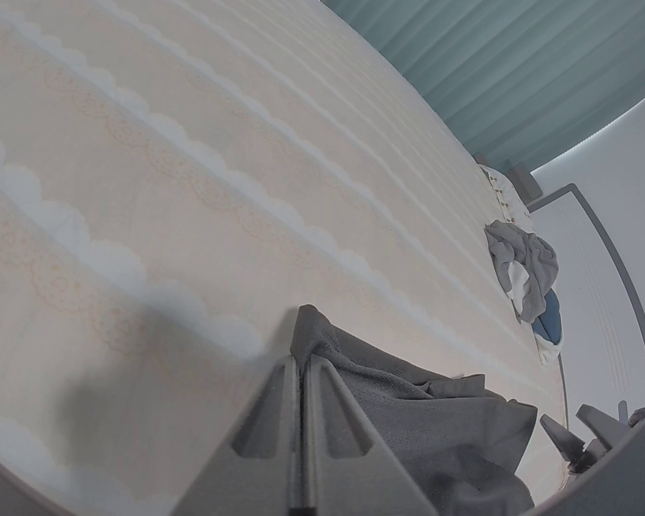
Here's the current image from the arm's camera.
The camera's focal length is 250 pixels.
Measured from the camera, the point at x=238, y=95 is 159 millimeters away.
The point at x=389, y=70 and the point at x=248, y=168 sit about 882 millimeters from each other.
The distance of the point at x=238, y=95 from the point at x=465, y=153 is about 1159 millimeters.
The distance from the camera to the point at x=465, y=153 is 1002 millimeters.
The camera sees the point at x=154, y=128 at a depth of 107 millimeters.
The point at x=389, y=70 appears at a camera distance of 724 millimeters.
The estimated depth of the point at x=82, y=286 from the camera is 68 millimeters.
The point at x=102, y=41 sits 92 millimeters from the camera.
